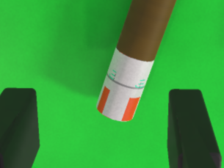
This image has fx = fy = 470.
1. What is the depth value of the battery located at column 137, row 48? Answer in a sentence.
I'd say 15.7cm.
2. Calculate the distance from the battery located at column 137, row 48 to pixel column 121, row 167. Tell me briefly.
~5.6cm
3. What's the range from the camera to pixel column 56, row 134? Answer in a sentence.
The depth is 18.6cm.
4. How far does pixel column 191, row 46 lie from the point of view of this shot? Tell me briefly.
About 17.1cm from the camera.
